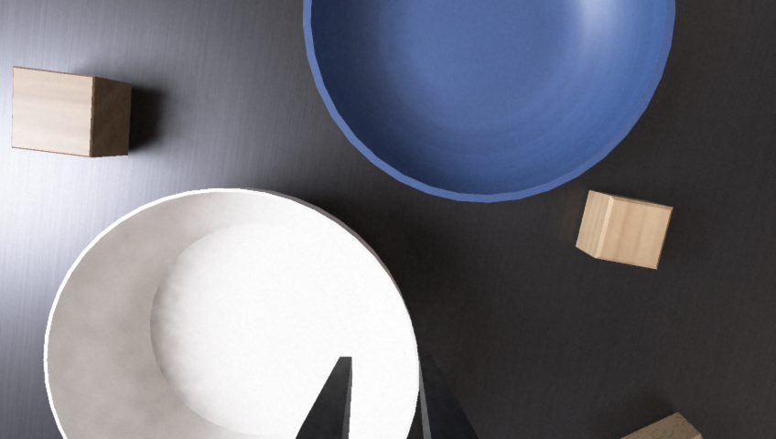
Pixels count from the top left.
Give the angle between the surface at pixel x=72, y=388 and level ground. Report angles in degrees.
83
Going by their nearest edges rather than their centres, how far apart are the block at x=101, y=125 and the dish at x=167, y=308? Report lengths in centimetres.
2.9
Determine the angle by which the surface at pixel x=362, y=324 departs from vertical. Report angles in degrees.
90
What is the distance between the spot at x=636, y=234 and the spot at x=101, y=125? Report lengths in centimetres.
22.0
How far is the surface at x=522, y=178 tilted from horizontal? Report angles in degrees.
61
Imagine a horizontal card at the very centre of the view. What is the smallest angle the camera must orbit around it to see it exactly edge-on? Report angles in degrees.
81
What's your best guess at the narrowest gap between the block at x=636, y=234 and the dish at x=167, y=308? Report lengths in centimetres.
8.1
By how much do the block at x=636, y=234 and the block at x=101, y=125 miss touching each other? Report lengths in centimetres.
20.6
